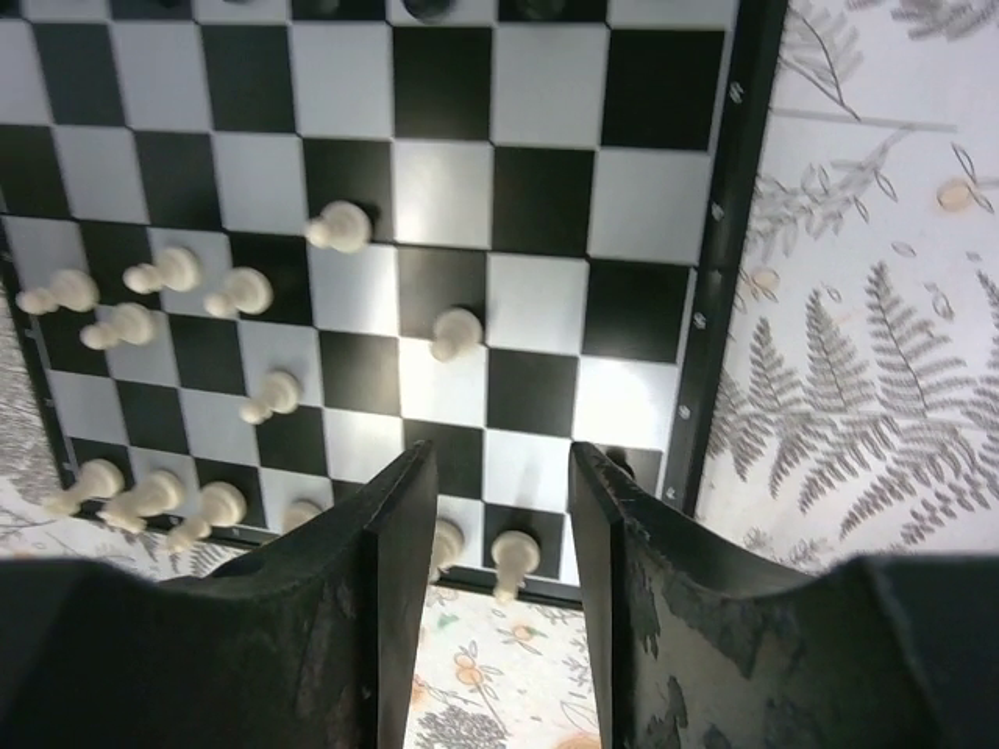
**Question:** If you push the cream-white rook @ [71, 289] toward the centre of the photo, on which side of it are you, right or left?
**Answer:** left

**Question:** If I rotate the picture 90 degrees clockwise, is the gripper above or below the cream-white rook?
**Answer:** below

**Question:** Does the left side of the frame lie nearer to the white pawn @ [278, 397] than the right side does?
**Answer:** yes

**Question:** Suppose you trimmed away the right half of the picture. Would most of the white pawn remain?
**Answer:** yes

